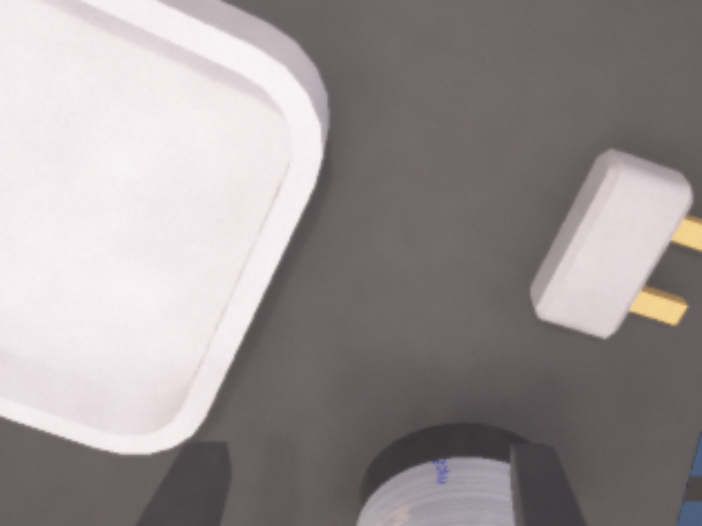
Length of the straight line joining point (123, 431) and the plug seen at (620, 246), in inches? Approx. 5.5 inches
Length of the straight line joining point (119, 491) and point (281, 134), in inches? Approx. 5.3 inches
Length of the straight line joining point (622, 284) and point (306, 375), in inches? Approx. 3.6 inches
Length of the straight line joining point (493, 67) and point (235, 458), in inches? Approx. 5.6 inches
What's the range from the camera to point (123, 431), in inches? Approx. 8.8 inches
